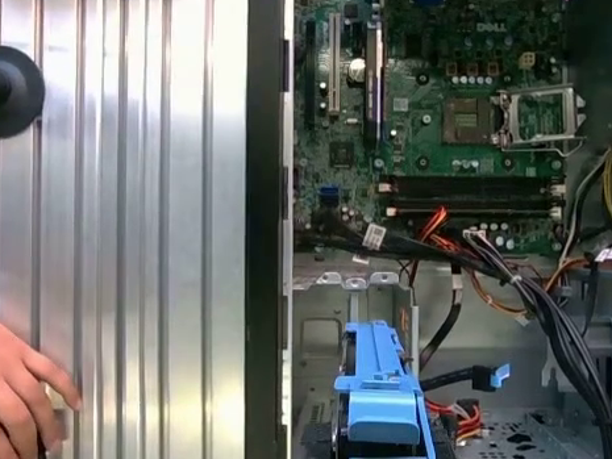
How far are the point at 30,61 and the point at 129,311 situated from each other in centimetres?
24.7

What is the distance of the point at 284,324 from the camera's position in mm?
308

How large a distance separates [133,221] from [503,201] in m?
0.33

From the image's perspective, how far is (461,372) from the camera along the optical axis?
1.153 ft

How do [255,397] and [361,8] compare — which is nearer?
[255,397]

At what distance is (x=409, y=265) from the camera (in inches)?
15.84

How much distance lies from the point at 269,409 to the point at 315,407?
16.6 centimetres

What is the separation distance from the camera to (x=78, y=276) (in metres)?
0.49

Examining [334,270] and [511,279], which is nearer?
[511,279]

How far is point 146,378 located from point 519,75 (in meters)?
0.43

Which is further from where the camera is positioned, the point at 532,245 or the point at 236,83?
the point at 236,83

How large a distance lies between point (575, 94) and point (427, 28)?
5.50 inches

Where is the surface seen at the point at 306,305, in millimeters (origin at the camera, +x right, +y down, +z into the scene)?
(0, 69, 470)

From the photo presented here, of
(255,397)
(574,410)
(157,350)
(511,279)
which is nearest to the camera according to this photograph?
(255,397)

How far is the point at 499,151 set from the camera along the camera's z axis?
0.45 m

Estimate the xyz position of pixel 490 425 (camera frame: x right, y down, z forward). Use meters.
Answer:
(0.160, 0.170, 0.438)

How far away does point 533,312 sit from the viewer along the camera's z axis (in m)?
0.38

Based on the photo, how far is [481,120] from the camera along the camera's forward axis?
449mm

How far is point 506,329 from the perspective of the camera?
1.506 ft

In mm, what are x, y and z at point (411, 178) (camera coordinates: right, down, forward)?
(91, -44, 449)

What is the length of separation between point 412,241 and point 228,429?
24.6 centimetres

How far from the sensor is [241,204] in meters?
0.48

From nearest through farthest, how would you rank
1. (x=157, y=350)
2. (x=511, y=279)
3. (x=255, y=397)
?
(x=255, y=397), (x=511, y=279), (x=157, y=350)
